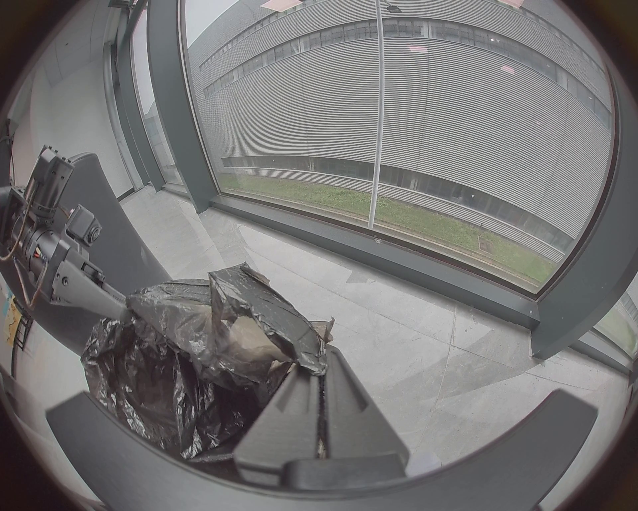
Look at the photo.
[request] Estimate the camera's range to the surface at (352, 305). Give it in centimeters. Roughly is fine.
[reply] 37 centimeters, roughly.
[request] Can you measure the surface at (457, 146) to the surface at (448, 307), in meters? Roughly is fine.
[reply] It's about 0.34 meters.
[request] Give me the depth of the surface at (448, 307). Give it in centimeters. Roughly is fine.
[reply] I'd say 32 centimeters.
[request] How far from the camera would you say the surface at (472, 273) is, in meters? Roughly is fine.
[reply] Somewhere near 0.33 meters.
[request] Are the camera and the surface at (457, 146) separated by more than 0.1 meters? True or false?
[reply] true
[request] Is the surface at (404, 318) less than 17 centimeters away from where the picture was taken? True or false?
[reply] false
